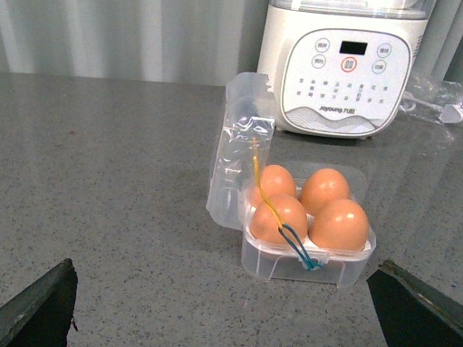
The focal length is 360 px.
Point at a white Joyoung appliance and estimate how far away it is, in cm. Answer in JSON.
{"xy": [342, 33], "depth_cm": 44.4}
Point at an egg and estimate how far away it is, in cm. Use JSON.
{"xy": [341, 224], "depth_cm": 26.8}
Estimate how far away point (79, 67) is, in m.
0.770
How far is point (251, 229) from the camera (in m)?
0.286
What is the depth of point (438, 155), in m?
0.521
